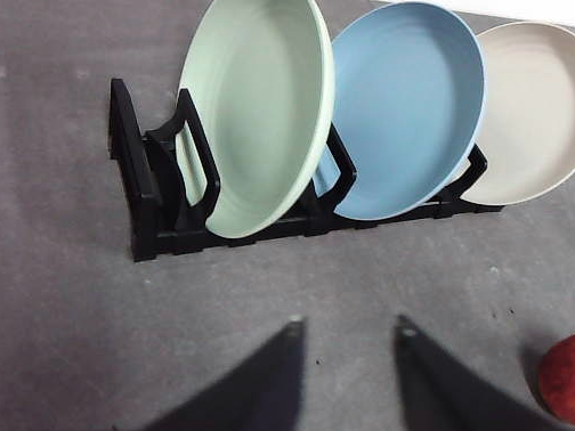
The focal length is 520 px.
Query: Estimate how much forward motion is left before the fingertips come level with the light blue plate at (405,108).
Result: About 36.4 cm.
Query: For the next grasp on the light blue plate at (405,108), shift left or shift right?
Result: Right.
